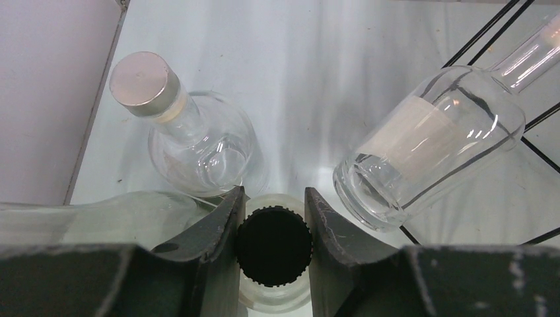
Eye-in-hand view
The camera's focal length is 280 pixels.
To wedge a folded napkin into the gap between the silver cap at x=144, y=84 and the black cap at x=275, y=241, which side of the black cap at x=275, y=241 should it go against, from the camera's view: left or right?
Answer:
Left
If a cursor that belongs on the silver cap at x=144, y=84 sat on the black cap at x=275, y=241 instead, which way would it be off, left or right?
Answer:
Right
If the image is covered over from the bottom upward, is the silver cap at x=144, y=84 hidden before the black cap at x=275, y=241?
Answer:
No
